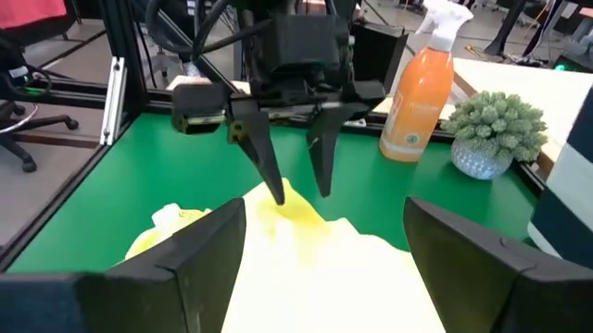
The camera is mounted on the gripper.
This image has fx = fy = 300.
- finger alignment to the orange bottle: right 18.8 centimeters, then up 0.6 centimeters
